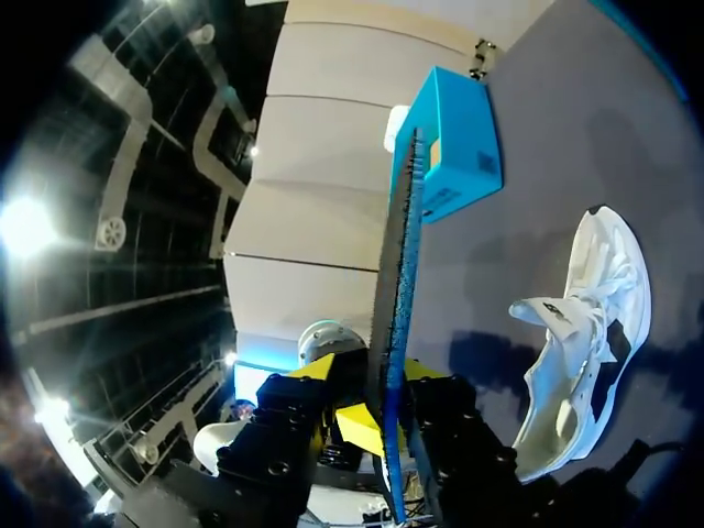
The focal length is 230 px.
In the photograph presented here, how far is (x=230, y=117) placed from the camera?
167.01 inches

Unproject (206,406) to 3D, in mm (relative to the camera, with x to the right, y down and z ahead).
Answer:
(-4512, 3805, 4479)

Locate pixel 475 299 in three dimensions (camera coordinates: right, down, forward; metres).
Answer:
(0.224, 0.060, 0.438)

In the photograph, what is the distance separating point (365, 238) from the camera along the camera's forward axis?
1735mm

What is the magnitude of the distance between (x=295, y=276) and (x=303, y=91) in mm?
1567

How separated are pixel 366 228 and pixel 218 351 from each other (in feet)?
19.926

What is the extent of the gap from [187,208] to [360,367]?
5.480m

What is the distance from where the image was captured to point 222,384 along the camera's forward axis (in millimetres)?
5414

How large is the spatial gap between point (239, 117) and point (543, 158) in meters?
6.701

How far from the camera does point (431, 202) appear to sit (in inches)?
20.90

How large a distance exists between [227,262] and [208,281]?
4481mm

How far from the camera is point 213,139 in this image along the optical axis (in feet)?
12.957

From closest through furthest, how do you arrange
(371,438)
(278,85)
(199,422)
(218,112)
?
1. (371,438)
2. (278,85)
3. (218,112)
4. (199,422)

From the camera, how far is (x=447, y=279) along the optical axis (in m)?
0.572

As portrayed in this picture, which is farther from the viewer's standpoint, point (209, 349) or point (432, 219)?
point (209, 349)

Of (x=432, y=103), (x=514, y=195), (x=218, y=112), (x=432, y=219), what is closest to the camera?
(x=514, y=195)

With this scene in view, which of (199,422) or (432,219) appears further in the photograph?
(199,422)

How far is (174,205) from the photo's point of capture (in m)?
3.371

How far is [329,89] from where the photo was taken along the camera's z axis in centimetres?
148.1

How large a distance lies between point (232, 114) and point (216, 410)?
27.425 ft

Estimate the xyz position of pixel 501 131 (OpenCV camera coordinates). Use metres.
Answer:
(0.276, -0.288, 0.355)

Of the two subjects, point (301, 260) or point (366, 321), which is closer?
point (301, 260)

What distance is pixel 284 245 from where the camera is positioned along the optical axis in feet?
5.230
